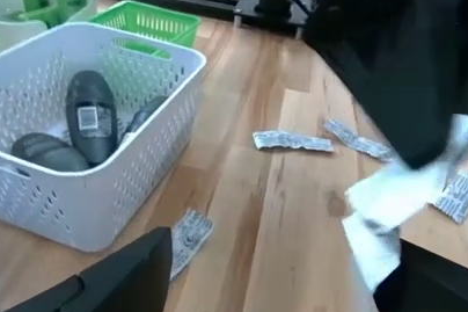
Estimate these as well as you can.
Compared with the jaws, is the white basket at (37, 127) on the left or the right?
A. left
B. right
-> A. left
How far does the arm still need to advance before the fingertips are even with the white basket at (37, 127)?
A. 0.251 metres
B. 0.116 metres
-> A. 0.251 metres
